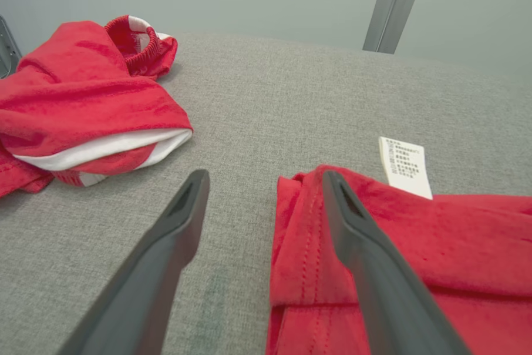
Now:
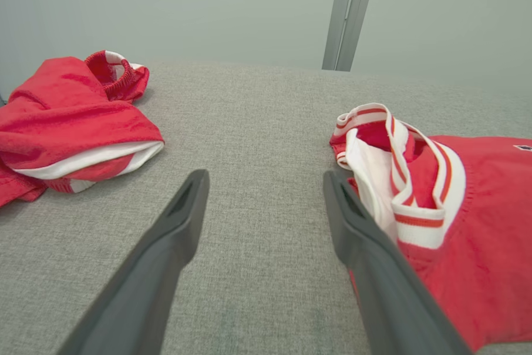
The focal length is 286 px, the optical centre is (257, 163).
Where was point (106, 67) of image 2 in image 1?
[129, 36]
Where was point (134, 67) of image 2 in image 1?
[160, 37]
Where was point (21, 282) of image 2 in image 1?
[15, 298]
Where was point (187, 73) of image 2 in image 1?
[219, 47]
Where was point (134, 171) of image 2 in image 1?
[155, 164]
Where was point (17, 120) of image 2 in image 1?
[19, 95]
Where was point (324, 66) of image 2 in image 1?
[365, 46]
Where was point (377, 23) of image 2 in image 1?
[432, 1]
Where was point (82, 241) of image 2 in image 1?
[90, 250]
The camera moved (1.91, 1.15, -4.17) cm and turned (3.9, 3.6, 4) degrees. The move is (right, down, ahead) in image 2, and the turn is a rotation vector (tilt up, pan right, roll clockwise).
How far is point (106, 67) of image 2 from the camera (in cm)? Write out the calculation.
Match in image 1: (129, 36)
Lens distortion: small
Corrected for the turn = (129, 36) rotated by (-3.9, -3.6, -4) degrees = (103, 65)
Parallax in x = 103 - 106 = -3 px, too small to triangulate
Estimated depth ≈ 28.6 cm
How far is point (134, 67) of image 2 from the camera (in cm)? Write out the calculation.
Match in image 1: (160, 37)
Lens distortion: small
Corrected for the turn = (160, 37) rotated by (-3.9, -3.6, -4) degrees = (134, 64)
Parallax in y = 64 - 67 = -3 px, too small to triangulate
Estimated depth ≈ 31.1 cm
